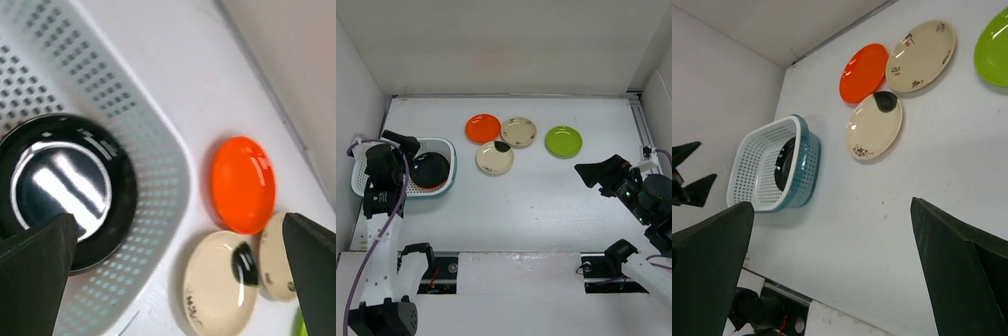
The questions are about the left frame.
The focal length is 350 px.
Prompt: How big is the sideways gap from the hand to the glossy black plate seen at (60,191), and which way in cm?
Response: left by 12.2

Prompt: Left or right: which way must the jaws travel to line up with the white perforated plastic bin seen at (158,131)?
Response: left

Prompt: Determine if the end effector, advanced 13 cm along its pointing direction, would still be short of the white perforated plastic bin seen at (158,131). Write 1 for yes and 0 for no.
Response: 1

Prompt: Find the depth of the orange plate seen at (244,183). Measure in cm.
Response: 54.6

Prompt: What side-to-side motion aligns the claw with the orange plate seen at (244,183) in cm?
Response: right by 8.8

